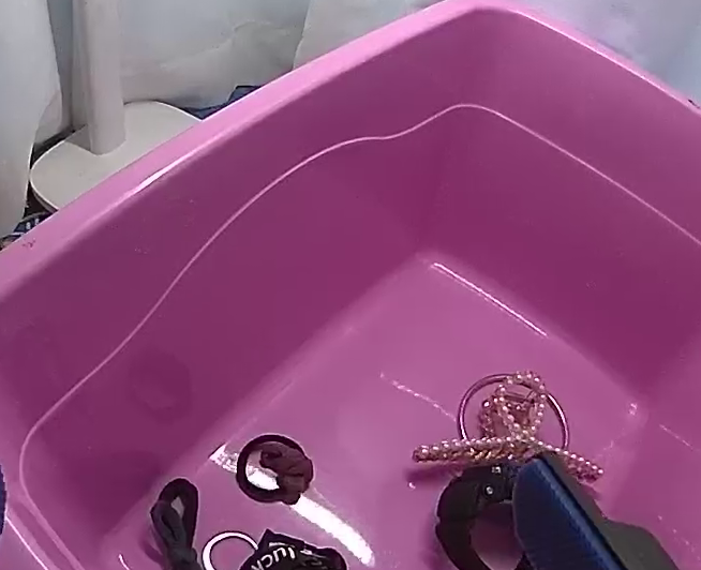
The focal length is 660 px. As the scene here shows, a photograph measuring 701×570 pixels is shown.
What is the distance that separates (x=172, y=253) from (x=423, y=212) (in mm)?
218

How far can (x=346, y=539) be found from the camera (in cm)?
31.7

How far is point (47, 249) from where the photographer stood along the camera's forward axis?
0.577 feet

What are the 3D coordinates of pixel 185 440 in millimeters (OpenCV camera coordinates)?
(-81, 78, 314)

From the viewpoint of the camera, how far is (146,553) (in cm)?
29.1

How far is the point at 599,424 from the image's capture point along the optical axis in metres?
0.39

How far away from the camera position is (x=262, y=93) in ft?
0.78

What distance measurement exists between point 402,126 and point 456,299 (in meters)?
0.14

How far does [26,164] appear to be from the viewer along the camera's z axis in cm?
38.0

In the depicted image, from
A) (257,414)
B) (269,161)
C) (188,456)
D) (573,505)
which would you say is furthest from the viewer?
(257,414)

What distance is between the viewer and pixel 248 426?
0.34 m

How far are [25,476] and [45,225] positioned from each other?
0.284ft

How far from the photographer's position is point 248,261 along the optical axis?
275mm

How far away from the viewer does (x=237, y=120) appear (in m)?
0.23

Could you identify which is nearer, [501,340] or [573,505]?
[573,505]

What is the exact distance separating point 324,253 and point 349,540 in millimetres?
148

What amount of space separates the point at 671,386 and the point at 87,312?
33.8cm

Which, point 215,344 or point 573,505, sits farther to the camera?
point 215,344

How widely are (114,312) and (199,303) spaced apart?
49 mm

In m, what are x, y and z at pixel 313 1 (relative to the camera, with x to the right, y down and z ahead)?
(-0.020, -0.184, 0.400)

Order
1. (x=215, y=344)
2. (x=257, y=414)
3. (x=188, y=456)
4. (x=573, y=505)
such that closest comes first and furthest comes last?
(x=573, y=505)
(x=215, y=344)
(x=188, y=456)
(x=257, y=414)

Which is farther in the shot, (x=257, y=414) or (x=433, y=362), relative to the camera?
(x=433, y=362)

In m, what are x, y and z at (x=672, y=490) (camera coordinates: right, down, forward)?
(0.161, 0.100, 0.285)
